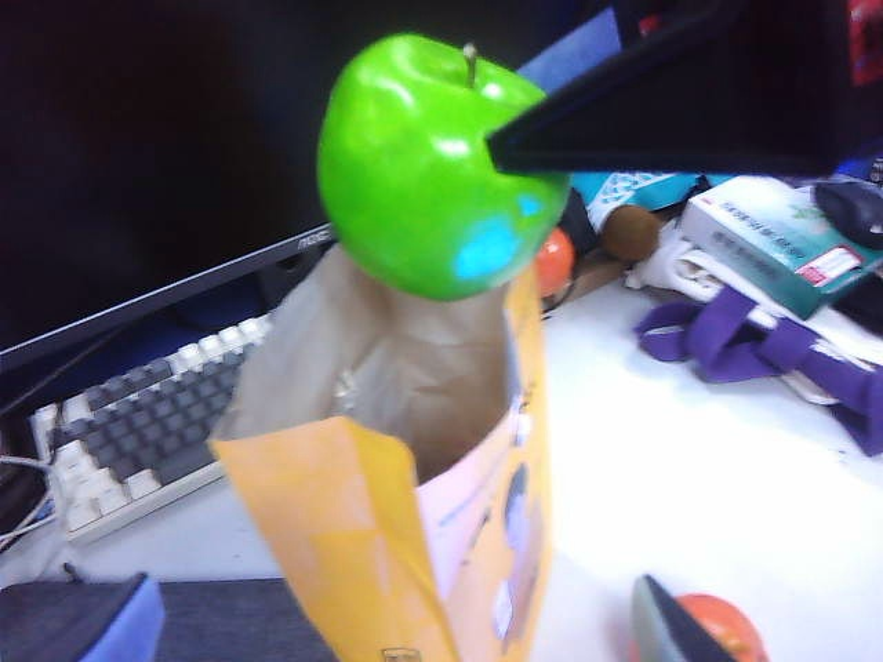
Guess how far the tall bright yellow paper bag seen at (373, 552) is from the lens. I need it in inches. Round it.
Depth: 10 in.
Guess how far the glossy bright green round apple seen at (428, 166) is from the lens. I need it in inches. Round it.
Depth: 7 in.
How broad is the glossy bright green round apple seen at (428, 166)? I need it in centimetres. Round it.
Around 8 cm across.
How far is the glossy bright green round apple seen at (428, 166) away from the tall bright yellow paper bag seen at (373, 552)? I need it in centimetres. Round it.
Best guess: 16 cm.
